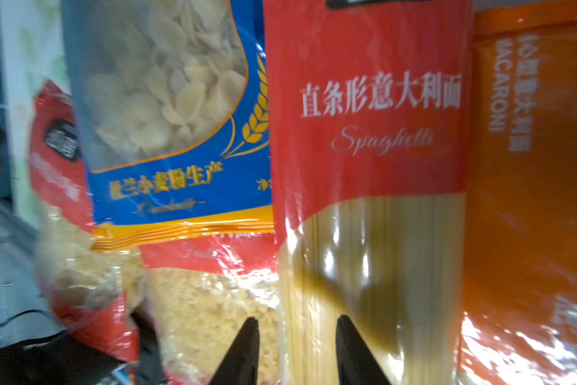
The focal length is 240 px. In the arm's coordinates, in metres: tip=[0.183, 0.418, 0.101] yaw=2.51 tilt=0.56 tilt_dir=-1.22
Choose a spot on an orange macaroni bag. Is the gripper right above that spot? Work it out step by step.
Orange macaroni bag: at (553, 155)
Going straight down, the gripper lands at: (296, 321)
Error right in the image ≈ 0.084 m
Error up in the image ≈ 0.064 m
Image right, in the arm's axes = (cos(yaw), sin(yaw)) = (cos(2.51), sin(2.51)) = (-0.807, 0.590)
Image up, in the arm's axes = (-sin(yaw), cos(yaw)) = (-0.590, -0.807)
Move = error right × image right + error up × image up = 0.084 × (-0.807, 0.590) + 0.064 × (-0.590, -0.807) = (-0.106, -0.002) m
New position = tip + move = (0.183, 0.418) + (-0.106, -0.002) = (0.077, 0.416) m
Length of the move = √((-0.106)² + (-0.002)²) = 0.106 m
Lined up (within 0.02 m)? 0.106 ≥ 0.02, so no
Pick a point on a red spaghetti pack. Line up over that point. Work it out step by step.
Red spaghetti pack: at (371, 99)
Going straight down, the gripper lands at: (296, 321)
Error right in the image ≈ 0.025 m
Error up in the image ≈ 0.081 m
Image right, in the arm's axes = (cos(yaw), sin(yaw)) = (cos(2.51), sin(2.51)) = (-0.807, 0.590)
Image up, in the arm's axes = (-sin(yaw), cos(yaw)) = (-0.590, -0.807)
Move = error right × image right + error up × image up = 0.025 × (-0.807, 0.590) + 0.081 × (-0.590, -0.807) = (-0.068, -0.051) m
New position = tip + move = (0.183, 0.418) + (-0.068, -0.051) = (0.115, 0.367) m
Length of the move = √((-0.068)² + (-0.051)²) = 0.085 m
Lined up to begin with (within 0.02 m)? 0.085 ≥ 0.02, so no
